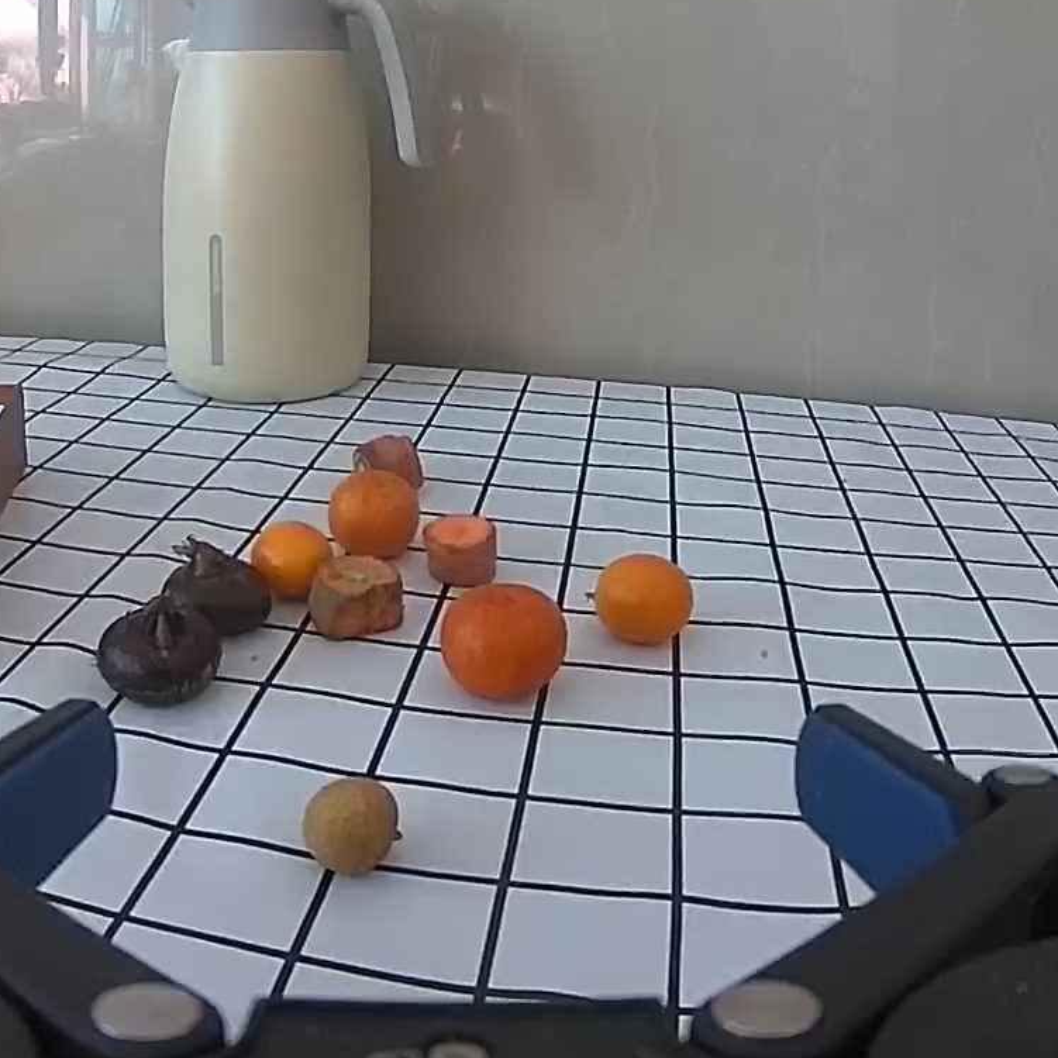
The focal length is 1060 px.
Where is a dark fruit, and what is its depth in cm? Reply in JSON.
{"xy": [161, 654], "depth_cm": 33.8}
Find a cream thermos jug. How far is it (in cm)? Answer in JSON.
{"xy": [271, 133], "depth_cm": 59.0}
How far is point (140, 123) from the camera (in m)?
0.741
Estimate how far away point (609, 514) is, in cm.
51.0
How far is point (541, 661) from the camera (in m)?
0.346
